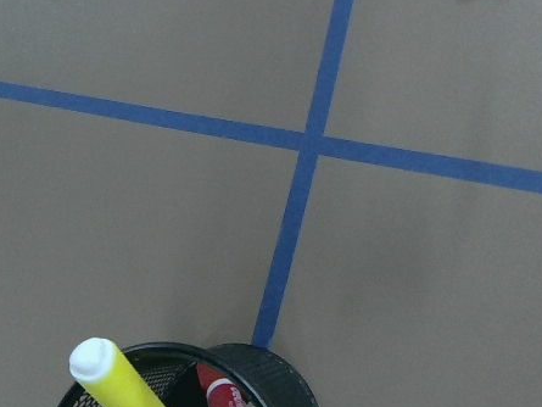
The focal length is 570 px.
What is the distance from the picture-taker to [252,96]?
303 mm

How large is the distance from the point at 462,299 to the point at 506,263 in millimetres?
25

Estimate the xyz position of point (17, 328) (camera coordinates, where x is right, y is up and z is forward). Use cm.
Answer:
(-14.1, -7.0, 30.5)

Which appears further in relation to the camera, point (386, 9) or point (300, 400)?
point (386, 9)

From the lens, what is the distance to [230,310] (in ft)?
0.926

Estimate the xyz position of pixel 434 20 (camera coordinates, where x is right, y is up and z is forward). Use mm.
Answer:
(81, 92, 291)

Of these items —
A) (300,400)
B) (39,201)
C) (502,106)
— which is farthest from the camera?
(39,201)

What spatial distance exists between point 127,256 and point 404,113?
0.529ft

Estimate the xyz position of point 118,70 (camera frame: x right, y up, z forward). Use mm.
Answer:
(-89, 78, 325)

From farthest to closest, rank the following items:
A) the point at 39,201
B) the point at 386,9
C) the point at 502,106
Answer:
the point at 39,201 > the point at 386,9 > the point at 502,106

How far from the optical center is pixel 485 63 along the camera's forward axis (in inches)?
11.09

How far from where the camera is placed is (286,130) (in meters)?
0.296

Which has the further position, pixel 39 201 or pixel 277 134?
pixel 39 201

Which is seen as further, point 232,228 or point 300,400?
point 232,228

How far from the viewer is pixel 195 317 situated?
285 millimetres

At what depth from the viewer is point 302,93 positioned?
0.298 metres

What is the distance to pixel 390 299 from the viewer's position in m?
0.268

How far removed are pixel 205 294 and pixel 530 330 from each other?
0.491ft

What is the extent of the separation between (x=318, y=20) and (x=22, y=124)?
0.184 metres

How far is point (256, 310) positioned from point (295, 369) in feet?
0.112

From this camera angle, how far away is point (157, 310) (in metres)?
0.290

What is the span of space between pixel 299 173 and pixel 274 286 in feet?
0.192

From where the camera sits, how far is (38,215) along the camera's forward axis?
317 mm
